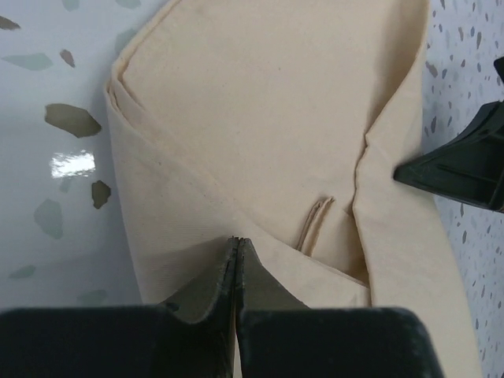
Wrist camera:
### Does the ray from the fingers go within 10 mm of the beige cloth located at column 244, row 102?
no

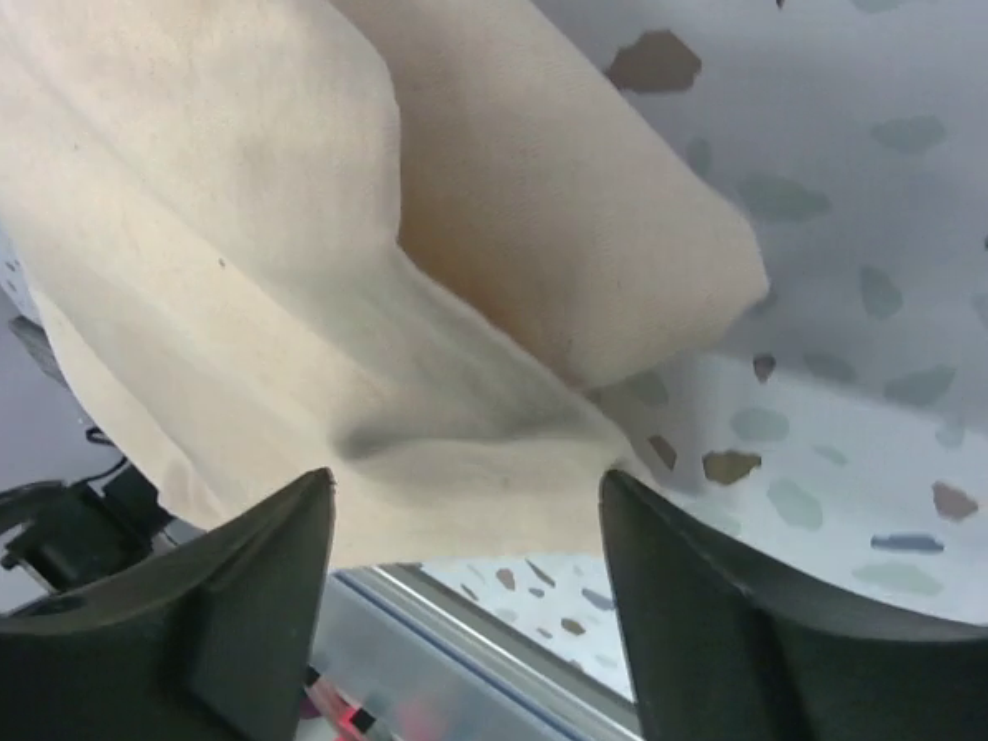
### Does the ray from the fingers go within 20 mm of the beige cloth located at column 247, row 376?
no

